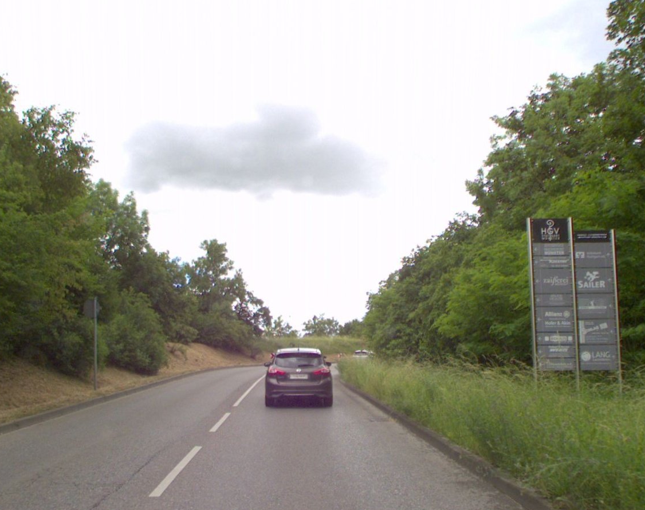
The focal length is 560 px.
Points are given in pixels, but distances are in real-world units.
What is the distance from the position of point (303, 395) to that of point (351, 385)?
22.7 ft

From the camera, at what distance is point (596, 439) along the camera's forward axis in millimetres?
4326

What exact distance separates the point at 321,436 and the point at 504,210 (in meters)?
14.5

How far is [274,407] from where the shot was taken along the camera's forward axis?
1379 cm

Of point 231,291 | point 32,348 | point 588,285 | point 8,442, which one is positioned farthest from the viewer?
point 231,291

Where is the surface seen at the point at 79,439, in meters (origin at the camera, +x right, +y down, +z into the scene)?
(-4.02, 2.97, 8.52)

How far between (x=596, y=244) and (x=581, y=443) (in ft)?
19.7

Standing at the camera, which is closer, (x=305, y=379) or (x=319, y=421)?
(x=319, y=421)

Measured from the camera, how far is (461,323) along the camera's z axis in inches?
554

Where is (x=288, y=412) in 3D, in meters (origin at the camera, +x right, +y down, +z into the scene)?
(-0.82, 3.67, 12.69)

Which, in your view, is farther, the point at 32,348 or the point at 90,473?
the point at 32,348

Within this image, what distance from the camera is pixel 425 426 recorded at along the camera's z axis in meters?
9.32

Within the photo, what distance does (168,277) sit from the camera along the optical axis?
36.5 metres

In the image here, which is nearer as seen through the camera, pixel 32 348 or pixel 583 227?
pixel 583 227

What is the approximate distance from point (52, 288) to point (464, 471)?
1101 cm

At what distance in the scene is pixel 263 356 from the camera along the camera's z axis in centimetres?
5133

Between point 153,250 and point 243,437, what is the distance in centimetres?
2830

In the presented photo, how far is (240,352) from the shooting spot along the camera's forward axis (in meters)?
50.8

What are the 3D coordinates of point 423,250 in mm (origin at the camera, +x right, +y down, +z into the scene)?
(4311, -86, 25115)

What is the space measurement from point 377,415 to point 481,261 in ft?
18.4

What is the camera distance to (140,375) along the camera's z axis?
79.8 ft

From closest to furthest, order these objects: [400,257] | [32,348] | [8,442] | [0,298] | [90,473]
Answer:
1. [90,473]
2. [8,442]
3. [0,298]
4. [32,348]
5. [400,257]

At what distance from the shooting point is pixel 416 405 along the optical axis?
1015 cm
